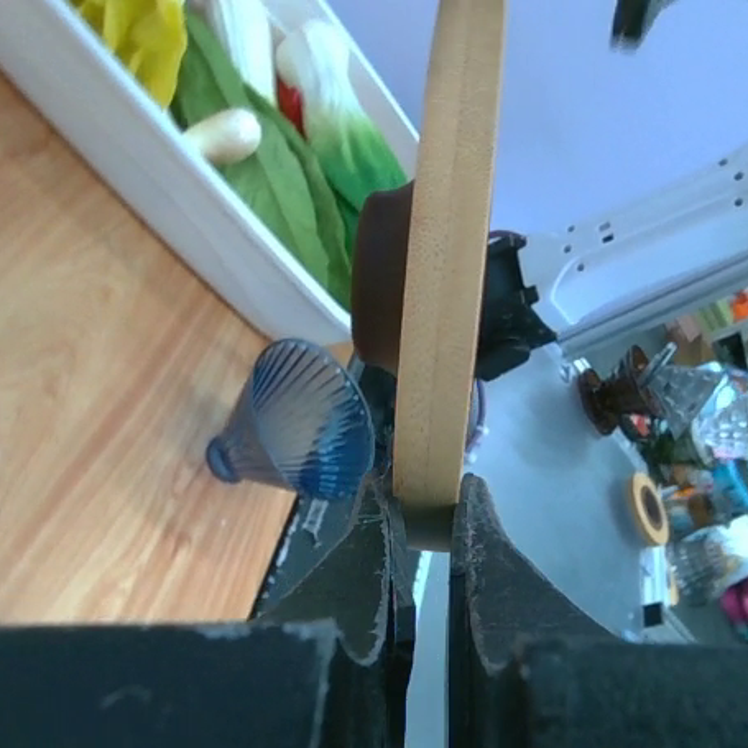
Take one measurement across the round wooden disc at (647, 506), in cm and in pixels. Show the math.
Actual size ≈ 9.8 cm
Edge pixels: (636, 473), (660, 545)
Apparent size = sqrt((660 - 636)^2 + (545 - 473)^2) = 76 px
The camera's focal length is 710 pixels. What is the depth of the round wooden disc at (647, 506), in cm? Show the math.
Depth = focal length * actual size / apparent size = 710 * 9.8 / 76 = 91.6 cm
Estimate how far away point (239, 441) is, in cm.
38.7
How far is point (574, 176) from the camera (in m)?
0.819
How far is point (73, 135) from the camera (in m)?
0.411
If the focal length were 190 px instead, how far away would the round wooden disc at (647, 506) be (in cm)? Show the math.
Depth = focal length * actual size / apparent size = 190 * 9.8 / 76 = 24.5 cm
